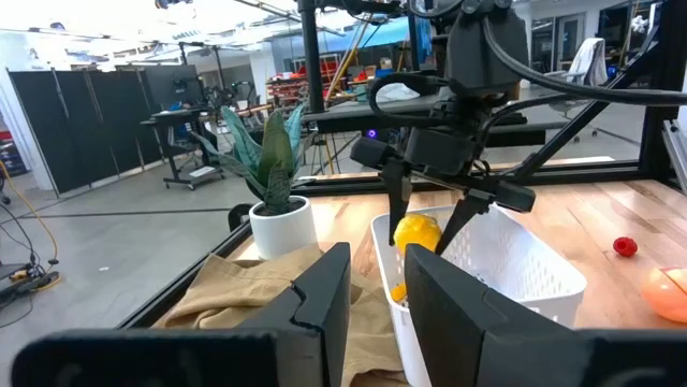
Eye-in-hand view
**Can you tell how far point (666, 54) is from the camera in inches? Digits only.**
22.5

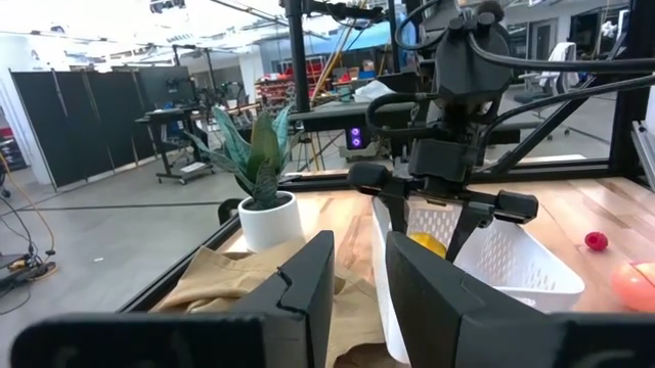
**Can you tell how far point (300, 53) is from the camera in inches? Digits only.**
43.1

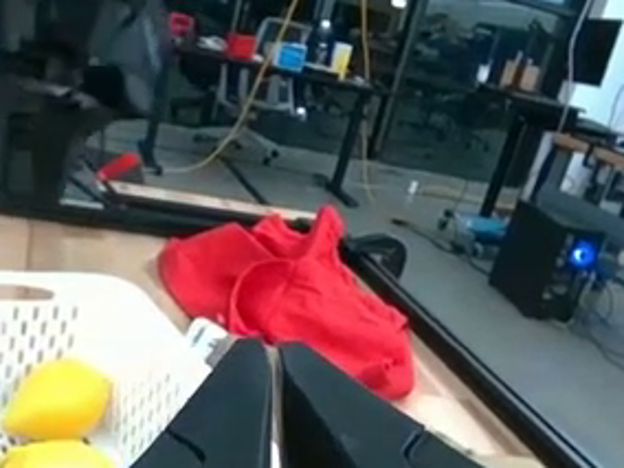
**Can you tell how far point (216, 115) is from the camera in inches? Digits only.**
179.6

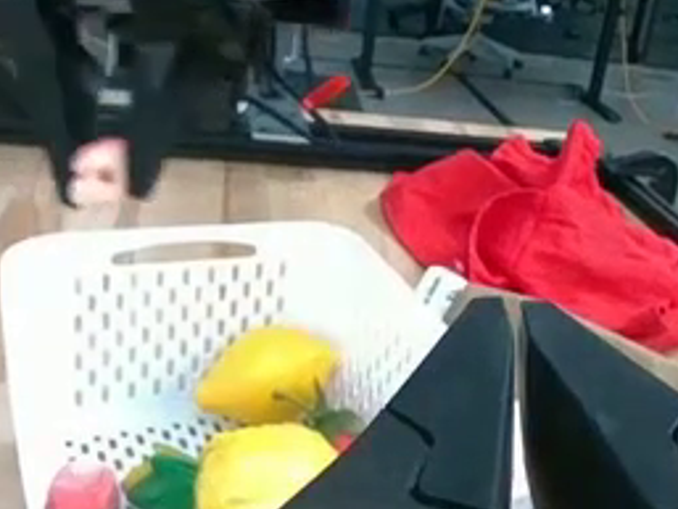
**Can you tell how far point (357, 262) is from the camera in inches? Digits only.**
15.4

